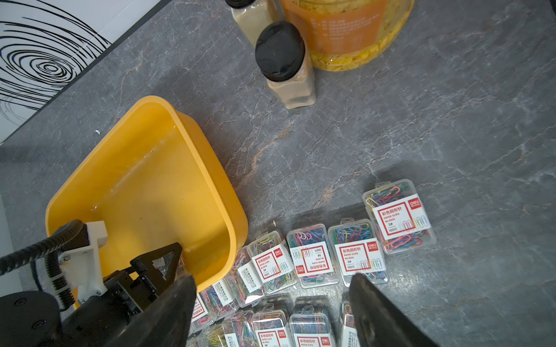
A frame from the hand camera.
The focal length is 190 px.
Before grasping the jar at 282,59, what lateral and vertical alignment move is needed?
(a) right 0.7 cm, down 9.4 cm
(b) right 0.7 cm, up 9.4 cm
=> b
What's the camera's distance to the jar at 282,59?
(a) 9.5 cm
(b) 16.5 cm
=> b
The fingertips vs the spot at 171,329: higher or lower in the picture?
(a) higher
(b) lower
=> a
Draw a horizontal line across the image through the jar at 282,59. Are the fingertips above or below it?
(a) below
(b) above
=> a
